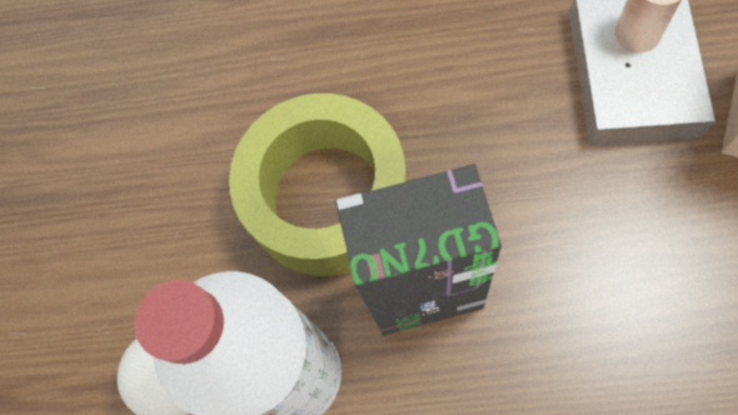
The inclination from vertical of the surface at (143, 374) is 81°.
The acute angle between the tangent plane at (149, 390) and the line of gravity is 64°.
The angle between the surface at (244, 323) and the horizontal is 64°.
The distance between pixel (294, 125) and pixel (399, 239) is 0.17 m.
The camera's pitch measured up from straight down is 19°.
